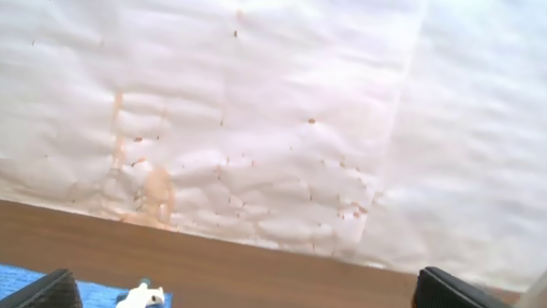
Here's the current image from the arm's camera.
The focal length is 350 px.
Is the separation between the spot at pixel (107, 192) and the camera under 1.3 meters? Yes.
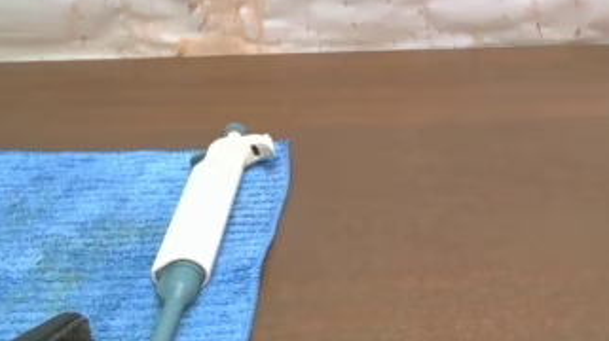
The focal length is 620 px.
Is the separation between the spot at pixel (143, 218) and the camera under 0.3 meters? No.
